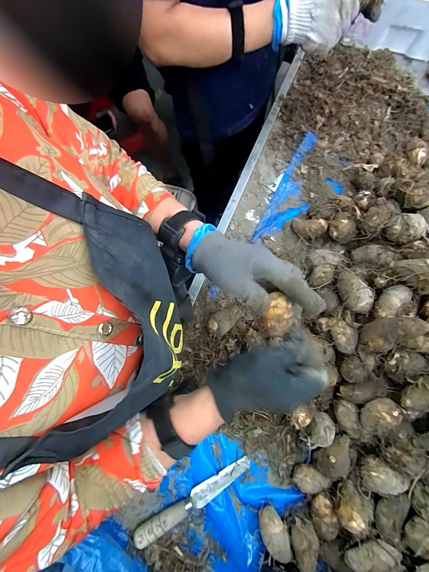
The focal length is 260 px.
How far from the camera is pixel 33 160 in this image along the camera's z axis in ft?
0.605

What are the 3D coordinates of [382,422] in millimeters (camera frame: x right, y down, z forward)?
(226, 184, 348)

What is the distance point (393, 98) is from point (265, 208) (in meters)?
0.434

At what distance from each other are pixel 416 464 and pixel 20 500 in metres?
0.466

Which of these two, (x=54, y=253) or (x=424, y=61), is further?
(x=424, y=61)

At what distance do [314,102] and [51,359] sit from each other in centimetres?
74.2

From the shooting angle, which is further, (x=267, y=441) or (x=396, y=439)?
(x=267, y=441)

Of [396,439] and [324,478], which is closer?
[396,439]

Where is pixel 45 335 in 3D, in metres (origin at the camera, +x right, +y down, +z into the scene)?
(-0.120, 0.035, 0.184)

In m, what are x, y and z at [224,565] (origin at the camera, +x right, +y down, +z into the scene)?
(0.015, 0.440, 0.407)

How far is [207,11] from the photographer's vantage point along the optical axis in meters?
0.404

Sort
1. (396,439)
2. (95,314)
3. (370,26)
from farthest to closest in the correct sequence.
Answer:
(370,26) > (396,439) > (95,314)

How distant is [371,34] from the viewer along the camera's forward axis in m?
0.677

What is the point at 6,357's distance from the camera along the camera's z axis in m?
0.165

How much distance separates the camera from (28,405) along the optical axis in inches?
6.77

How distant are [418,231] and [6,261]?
1.712 ft

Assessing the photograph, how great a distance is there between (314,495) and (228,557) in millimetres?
165

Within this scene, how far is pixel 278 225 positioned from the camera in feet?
1.798

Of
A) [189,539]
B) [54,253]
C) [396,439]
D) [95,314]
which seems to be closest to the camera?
[54,253]

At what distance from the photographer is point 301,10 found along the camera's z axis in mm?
411

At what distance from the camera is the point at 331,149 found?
1.935 feet

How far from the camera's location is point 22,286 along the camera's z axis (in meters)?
0.172

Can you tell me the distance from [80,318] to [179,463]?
366 mm
